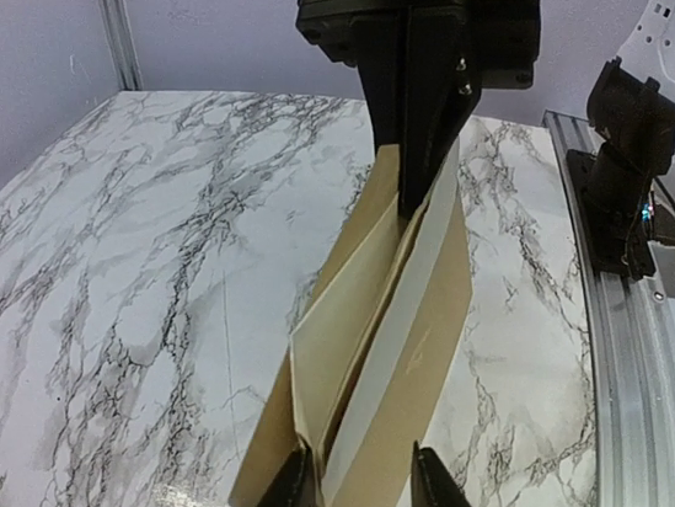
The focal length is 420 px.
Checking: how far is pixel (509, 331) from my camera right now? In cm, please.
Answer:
28.0
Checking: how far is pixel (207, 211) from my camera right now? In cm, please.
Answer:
38.7
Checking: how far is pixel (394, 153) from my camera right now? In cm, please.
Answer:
14.5
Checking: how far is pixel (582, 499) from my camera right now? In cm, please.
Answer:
19.1
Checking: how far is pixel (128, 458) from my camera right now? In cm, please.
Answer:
22.3
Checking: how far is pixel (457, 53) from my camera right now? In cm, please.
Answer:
13.2
